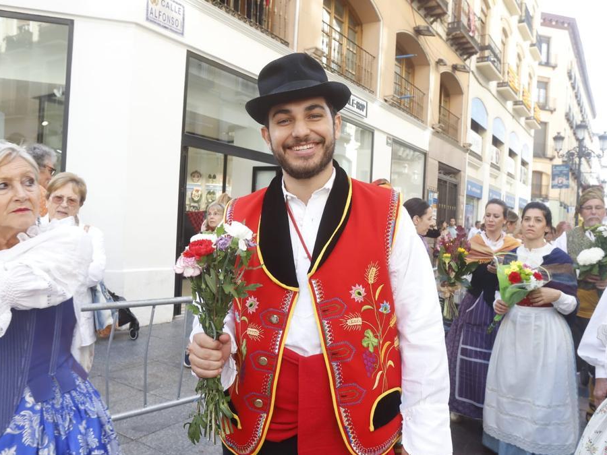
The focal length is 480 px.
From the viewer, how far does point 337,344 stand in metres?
1.68

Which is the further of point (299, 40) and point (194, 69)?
point (299, 40)

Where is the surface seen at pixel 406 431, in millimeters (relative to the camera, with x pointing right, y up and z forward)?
(361, -715, 1679)

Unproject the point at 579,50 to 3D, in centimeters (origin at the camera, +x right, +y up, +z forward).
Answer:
(2530, 1624, 4352)

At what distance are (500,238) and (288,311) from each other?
349 cm

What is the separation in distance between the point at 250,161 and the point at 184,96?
2.28m

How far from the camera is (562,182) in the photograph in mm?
19731

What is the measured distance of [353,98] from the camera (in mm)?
11302

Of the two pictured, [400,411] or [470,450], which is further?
[470,450]

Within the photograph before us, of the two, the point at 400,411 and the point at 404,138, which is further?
the point at 404,138

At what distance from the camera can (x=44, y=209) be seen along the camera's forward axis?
2.68 meters

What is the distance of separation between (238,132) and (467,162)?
12424 millimetres

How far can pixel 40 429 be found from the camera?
1797mm

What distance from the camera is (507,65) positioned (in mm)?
22557

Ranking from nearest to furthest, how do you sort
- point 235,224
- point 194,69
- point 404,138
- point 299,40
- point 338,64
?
point 235,224, point 194,69, point 299,40, point 338,64, point 404,138

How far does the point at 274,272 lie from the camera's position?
5.85 feet

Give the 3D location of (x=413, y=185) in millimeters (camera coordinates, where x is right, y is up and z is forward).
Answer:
(3484, 1319, 15127)

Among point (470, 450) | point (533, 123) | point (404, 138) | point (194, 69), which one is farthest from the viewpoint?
point (533, 123)

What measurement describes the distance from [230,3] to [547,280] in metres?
7.05

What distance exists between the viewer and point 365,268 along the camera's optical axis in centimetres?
173

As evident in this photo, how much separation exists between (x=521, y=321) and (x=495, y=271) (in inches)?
21.2

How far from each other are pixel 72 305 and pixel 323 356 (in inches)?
42.6

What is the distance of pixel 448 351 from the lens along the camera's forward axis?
14.7 feet
